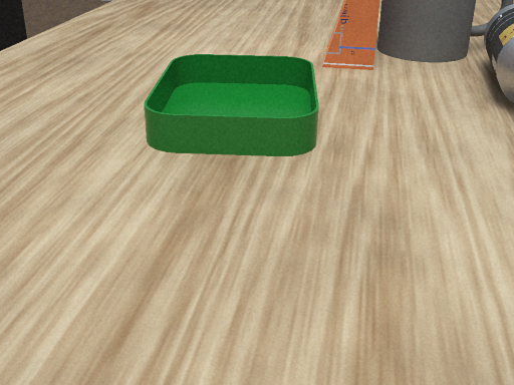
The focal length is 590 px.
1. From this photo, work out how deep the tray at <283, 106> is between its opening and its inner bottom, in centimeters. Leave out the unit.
2.2
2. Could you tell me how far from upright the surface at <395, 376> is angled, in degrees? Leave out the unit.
90
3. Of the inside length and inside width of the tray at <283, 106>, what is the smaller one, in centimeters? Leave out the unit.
9.9
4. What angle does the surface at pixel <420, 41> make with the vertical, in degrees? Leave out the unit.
0
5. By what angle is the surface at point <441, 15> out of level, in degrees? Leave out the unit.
90
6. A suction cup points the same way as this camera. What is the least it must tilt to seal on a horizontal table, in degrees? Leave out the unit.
61
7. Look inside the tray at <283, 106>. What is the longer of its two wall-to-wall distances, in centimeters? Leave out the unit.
12.2
